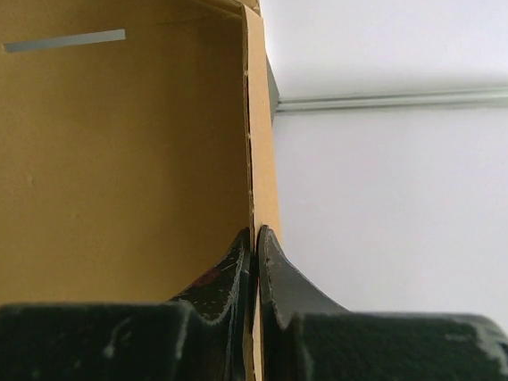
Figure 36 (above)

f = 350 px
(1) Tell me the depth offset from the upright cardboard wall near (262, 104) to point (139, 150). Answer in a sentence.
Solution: The distance from the camera to point (139, 150) exceeds that to the upright cardboard wall near (262, 104) by 3.8 cm.
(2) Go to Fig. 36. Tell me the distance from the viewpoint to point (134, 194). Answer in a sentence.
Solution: From where the picture was taken, point (134, 194) is about 18.8 cm away.
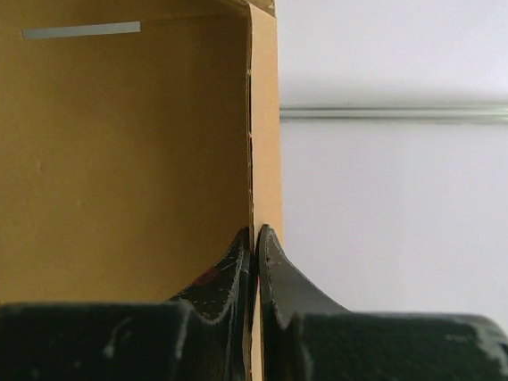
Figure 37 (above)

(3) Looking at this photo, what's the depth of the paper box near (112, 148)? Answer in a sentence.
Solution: The z-distance from the camera to the paper box near (112, 148) is 18.1 cm.
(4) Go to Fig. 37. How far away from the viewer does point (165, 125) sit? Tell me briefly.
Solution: Looking through the camera, point (165, 125) is about 17.4 cm away.
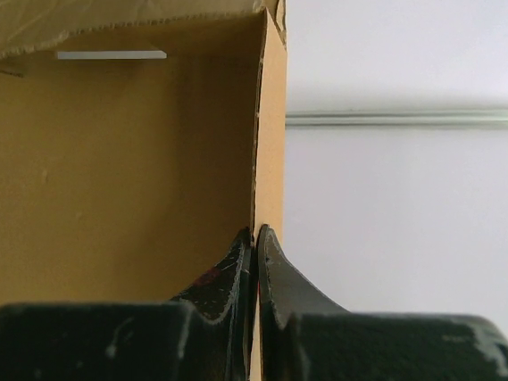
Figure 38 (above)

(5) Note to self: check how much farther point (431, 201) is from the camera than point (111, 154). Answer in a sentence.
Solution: The distance from the camera to point (431, 201) exceeds that to point (111, 154) by 45.2 cm.
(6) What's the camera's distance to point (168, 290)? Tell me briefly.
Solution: The camera is separated from point (168, 290) by 18.9 cm.
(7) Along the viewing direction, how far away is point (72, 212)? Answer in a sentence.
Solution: From the viewpoint of this photo, point (72, 212) is 19.4 cm away.
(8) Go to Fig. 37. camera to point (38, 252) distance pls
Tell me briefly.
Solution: The camera is separated from point (38, 252) by 20.3 cm.
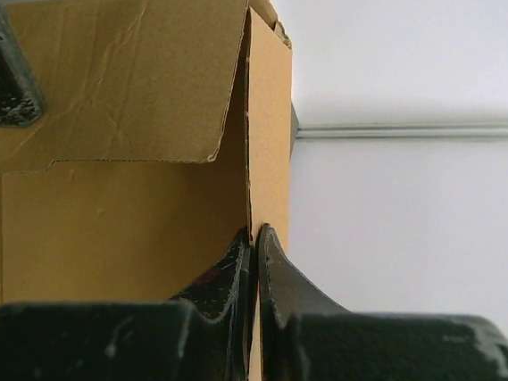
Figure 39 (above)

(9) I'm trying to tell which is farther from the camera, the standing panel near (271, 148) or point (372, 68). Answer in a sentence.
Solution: Ranking the standing panel near (271, 148) and point (372, 68) by depth, the farther comes out as point (372, 68).
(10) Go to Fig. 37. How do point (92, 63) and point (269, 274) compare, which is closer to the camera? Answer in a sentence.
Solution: Of point (92, 63) and point (269, 274), the lower depth value goes to point (269, 274).
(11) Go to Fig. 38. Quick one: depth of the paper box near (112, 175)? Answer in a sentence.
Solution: The paper box near (112, 175) is at a depth of 19.0 cm.
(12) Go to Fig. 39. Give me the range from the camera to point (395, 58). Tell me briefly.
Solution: Along the camera's viewing axis, point (395, 58) is 61.7 cm out.
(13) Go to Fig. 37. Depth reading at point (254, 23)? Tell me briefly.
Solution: The camera is separated from point (254, 23) by 12.9 cm.
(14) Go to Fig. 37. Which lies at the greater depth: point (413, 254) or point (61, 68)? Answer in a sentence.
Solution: Between point (413, 254) and point (61, 68), the greater distance from the camera belongs to point (413, 254).
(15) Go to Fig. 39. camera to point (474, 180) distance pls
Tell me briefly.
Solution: Point (474, 180) has a depth from the camera of 64.6 cm.
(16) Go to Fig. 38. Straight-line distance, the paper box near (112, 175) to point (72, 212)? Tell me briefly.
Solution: Straight-line distance, the paper box near (112, 175) to point (72, 212): 3.1 cm.
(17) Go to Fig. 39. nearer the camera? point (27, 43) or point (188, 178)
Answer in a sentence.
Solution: Point (27, 43) and point (188, 178) differ in depth, and the closer of them is point (27, 43).
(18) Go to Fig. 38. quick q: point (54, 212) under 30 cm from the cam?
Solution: Yes.
